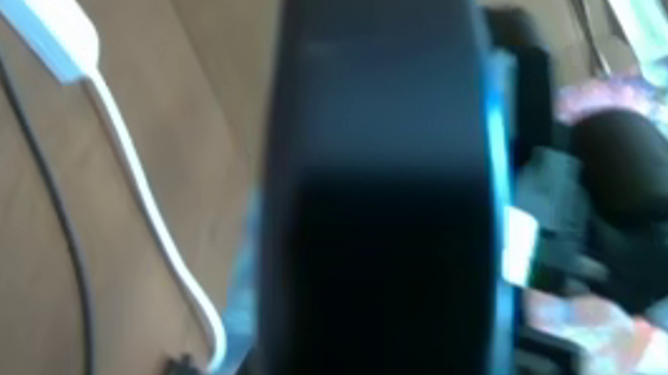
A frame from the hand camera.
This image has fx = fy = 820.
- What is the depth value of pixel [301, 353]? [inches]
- 2 in.
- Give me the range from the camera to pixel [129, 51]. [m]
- 0.77 m.
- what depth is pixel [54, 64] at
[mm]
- 606 mm.
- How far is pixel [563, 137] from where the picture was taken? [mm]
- 352 mm.
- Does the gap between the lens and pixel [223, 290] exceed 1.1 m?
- No.
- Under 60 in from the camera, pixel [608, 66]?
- Yes.
